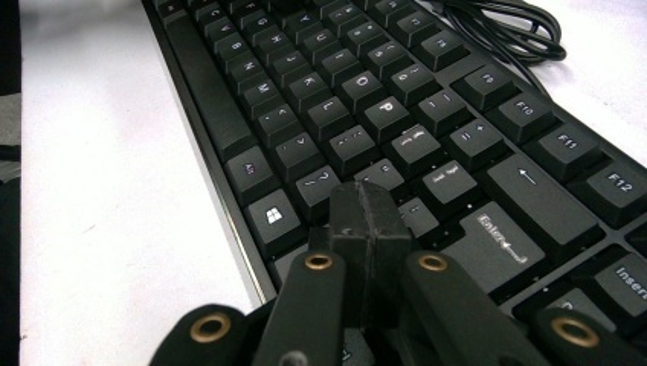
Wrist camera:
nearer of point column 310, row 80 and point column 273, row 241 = Point column 273, row 241
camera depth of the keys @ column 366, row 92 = 13.8 cm
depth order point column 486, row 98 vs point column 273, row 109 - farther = Point column 273, row 109
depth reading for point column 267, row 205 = 12.0 cm
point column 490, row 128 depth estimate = 11.9 cm
